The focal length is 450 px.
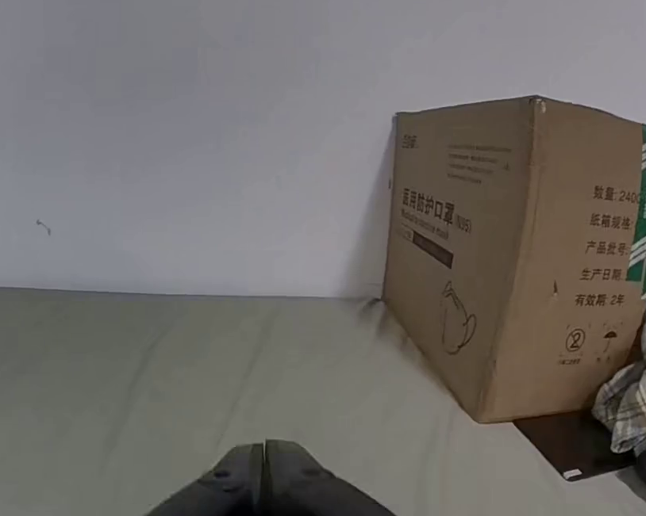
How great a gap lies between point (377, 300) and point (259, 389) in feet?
1.85

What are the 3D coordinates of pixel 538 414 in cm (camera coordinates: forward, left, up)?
(68.4, -36.8, -26.1)

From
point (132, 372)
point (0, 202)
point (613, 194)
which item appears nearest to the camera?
point (613, 194)

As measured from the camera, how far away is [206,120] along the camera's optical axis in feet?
3.45

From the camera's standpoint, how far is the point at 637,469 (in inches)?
20.62

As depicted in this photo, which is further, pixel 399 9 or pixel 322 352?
pixel 399 9

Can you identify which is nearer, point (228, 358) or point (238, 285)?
point (228, 358)

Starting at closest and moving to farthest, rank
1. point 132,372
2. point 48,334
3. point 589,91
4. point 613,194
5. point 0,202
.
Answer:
1. point 613,194
2. point 132,372
3. point 48,334
4. point 0,202
5. point 589,91

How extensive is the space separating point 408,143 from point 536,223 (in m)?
0.52

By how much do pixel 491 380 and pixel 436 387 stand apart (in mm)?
138

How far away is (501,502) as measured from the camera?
1.598ft

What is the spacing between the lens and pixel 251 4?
0.99 metres

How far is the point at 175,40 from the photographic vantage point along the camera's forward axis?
98.6cm

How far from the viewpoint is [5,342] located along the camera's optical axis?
0.73 m

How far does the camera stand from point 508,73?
114.4 cm

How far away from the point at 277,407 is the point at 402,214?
604 mm

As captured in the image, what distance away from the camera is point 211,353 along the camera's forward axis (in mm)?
818

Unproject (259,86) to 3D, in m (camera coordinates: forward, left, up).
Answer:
(1.053, 0.152, 0.423)

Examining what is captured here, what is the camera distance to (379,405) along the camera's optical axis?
70.1 cm

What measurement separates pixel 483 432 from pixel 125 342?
2.196 feet

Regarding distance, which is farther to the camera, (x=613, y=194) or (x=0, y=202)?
(x=0, y=202)

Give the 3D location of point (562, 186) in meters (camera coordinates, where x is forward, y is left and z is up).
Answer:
(0.583, -0.341, 0.099)

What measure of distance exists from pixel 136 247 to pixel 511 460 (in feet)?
3.19
